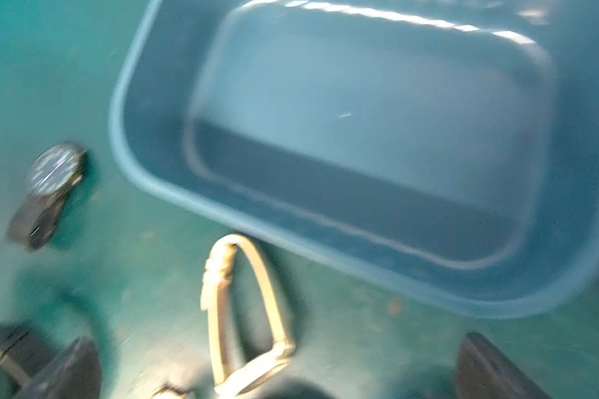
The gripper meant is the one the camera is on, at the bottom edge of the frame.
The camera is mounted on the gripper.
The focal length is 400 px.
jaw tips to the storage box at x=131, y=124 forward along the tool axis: 156 mm.
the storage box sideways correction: Left 83 mm.
